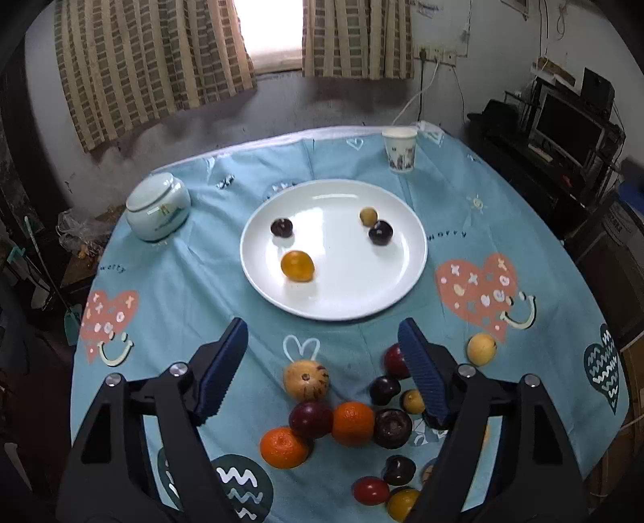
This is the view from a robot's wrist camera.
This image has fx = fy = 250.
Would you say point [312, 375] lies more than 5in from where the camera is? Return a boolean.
True
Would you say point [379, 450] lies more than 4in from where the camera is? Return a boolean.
True
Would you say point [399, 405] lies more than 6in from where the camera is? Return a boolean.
True
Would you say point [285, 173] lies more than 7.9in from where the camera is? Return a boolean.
True
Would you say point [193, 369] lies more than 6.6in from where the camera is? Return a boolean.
False
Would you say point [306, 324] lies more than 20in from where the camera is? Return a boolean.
False
